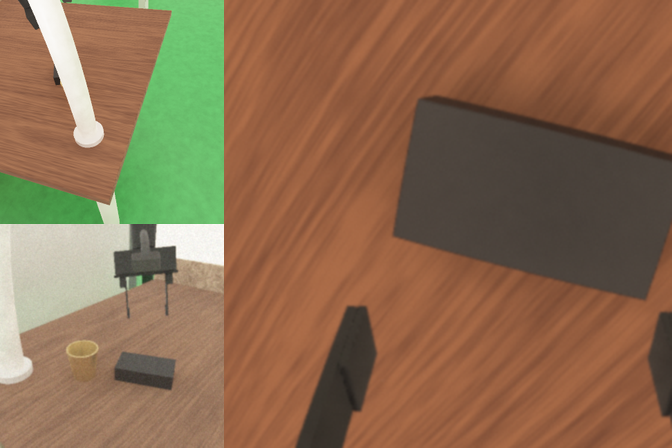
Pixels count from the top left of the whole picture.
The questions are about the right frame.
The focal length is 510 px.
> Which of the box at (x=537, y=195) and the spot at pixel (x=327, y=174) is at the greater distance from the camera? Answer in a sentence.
Comparing the spot at pixel (x=327, y=174) and the box at (x=537, y=195), the more distant object is the spot at pixel (x=327, y=174).
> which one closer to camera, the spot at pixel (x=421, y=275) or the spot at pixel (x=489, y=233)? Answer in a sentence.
In the depth comparison of the spot at pixel (x=421, y=275) and the spot at pixel (x=489, y=233), the closer one is the spot at pixel (x=489, y=233).
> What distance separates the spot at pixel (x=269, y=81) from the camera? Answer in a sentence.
The distance from the camera to the spot at pixel (x=269, y=81) is 12 inches.
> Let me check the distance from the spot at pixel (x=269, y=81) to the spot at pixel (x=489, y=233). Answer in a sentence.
Measured in 3D, the distance from the spot at pixel (x=269, y=81) to the spot at pixel (x=489, y=233) is 7 inches.
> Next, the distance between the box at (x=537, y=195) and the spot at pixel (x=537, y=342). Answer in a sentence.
The real-world distance between the box at (x=537, y=195) and the spot at pixel (x=537, y=342) is approximately 4 inches.
